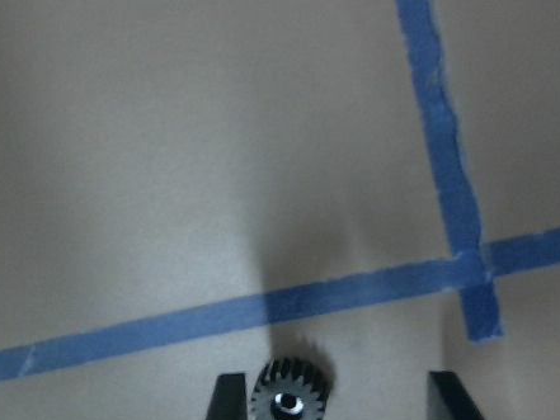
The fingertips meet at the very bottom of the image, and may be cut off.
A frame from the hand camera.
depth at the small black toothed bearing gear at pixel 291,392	17 centimeters
